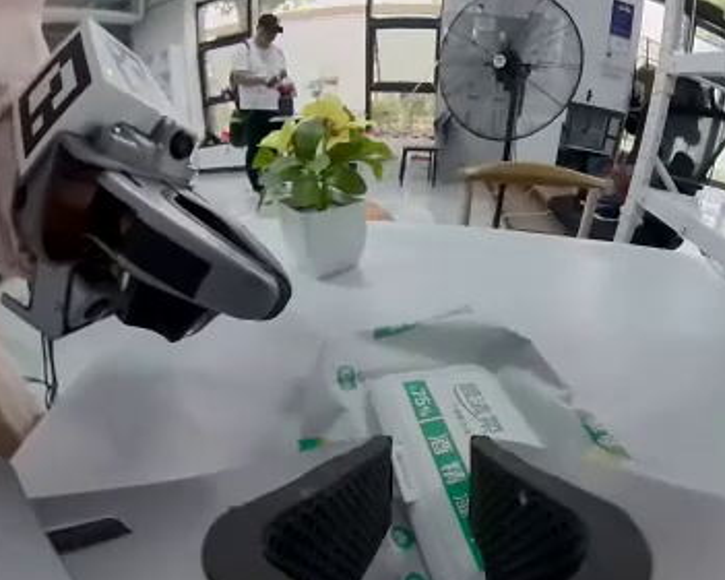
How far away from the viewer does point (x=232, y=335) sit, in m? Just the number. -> 0.238
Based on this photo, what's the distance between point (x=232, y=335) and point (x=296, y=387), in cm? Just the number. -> 7.8
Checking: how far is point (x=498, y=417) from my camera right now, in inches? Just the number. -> 4.8
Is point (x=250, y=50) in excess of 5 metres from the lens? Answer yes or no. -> no
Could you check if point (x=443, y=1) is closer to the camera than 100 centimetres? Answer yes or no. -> no
